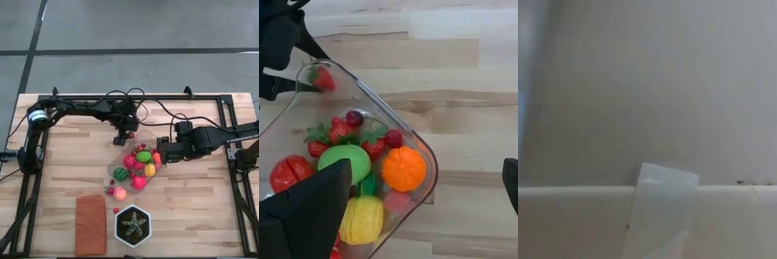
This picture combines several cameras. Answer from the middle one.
pointing line of jaws within 0.042 metres of the lime-green fruit at (x=357, y=160)
Yes or no?
Answer: No.
Required end-effector translation to the red tomato at (x=289, y=172)?
Answer: Left by 0.158 metres, down by 0.092 metres, forward by 0.147 metres.
From the fingertips, how far forward (along the gripper axis) is the lime-green fruit at (x=357, y=160)?
Answer: 0.140 metres.
